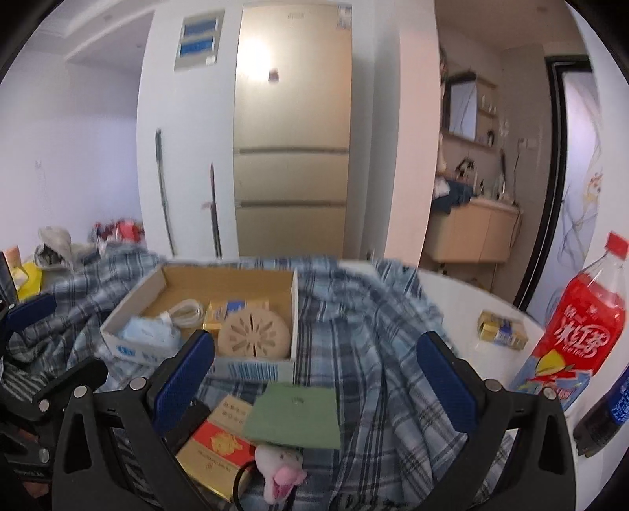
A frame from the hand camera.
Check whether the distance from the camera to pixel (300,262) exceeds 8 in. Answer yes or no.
Yes.

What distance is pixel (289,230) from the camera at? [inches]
44.4 in.

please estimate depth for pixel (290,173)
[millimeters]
About 1016 mm from the camera.

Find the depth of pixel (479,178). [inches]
That's 59.8 in.

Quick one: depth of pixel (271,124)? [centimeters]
Looks like 91.7 cm.

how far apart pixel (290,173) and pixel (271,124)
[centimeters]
Roughly 24.1 cm in a straight line.

